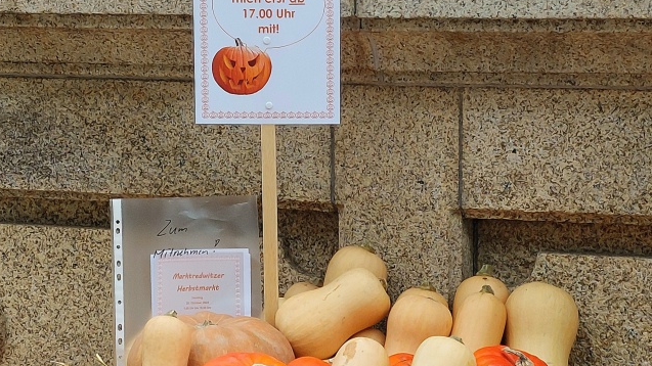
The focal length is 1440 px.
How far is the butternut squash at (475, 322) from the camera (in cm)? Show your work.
Edge pixels: (483, 284), (483, 347)
Actual span ≈ 14.5 cm
Span in the image = 347 - 284 = 63 px
Depth = focal length × actual span / span in the image = 1440 × 14.5 / 63 = 331.4 cm
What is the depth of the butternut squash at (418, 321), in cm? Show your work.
Edge pixels: (412, 287), (412, 354)
Actual span ≈ 15.4 cm
Span in the image = 354 - 287 = 67 px
Depth = focal length × actual span / span in the image = 1440 × 15.4 / 67 = 331.0 cm
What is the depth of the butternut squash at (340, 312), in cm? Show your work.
Edge pixels: (287, 340), (381, 284)
Actual span ≈ 25.5 cm
Span in the image = √((381 - 287)² + (340 - 284)²) = 109 px
Depth = focal length × actual span / span in the image = 1440 × 25.5 / 109 = 336.9 cm
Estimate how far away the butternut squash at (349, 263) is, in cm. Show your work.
Edge pixels: (325, 271), (388, 275)
Actual span ≈ 15.1 cm
Span in the image = √((388 - 325)² + (275 - 271)²) = 63 px
Depth = focal length × actual span / span in the image = 1440 × 15.1 / 63 = 345.1 cm
